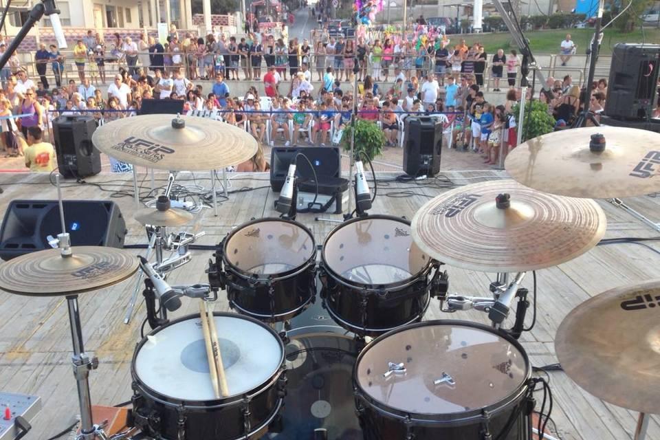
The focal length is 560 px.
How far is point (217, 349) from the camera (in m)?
2.469
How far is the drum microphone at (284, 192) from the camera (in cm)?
380.3
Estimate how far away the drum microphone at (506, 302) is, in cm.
248.4
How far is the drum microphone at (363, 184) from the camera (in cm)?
373.8
